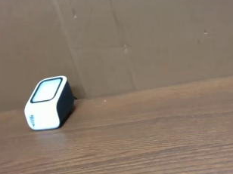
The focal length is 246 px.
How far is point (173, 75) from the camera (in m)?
0.623
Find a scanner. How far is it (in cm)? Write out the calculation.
Pixel: (49, 103)
Endpoints: (24, 109), (75, 98)
Span in the image = sqrt((75 - 24)^2 + (109 - 98)^2) = 52 px
Physical span: about 12.9 cm
Depth = focal length * physical span / span in the image = 246 * 12.9 / 52 = 61.0 cm
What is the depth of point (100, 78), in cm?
67.4
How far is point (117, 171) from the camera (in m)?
0.392
